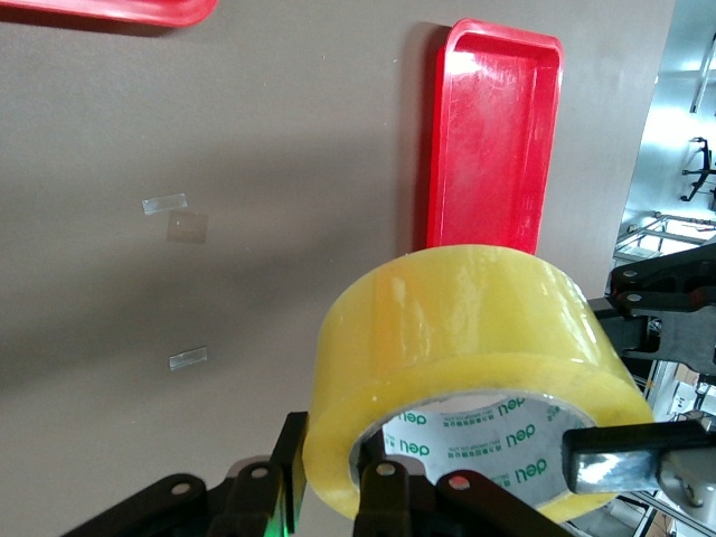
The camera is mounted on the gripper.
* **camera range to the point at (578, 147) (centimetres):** 76.9
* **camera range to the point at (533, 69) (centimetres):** 57.8
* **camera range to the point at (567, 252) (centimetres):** 86.9
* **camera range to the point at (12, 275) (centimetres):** 26.6
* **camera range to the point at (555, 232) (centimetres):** 79.9
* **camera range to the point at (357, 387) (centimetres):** 11.5
